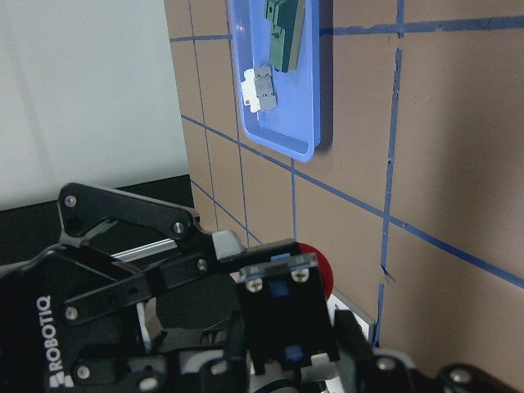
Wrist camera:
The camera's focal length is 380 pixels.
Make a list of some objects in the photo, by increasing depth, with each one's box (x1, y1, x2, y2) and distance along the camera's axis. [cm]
red round object: [299, 243, 334, 299]; 15.9 cm
green plastic block: [264, 0, 305, 72]; 56.2 cm
blue plastic tray: [230, 0, 320, 162]; 68.6 cm

